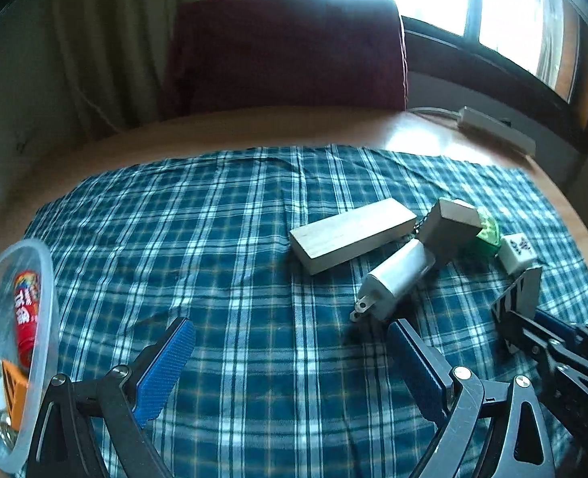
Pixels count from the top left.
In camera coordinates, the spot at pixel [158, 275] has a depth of 6.0 inches.
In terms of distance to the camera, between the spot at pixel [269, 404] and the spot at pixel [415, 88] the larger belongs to the spot at pixel [415, 88].
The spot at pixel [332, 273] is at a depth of 6.0 inches.
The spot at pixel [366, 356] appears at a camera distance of 4.7 inches.
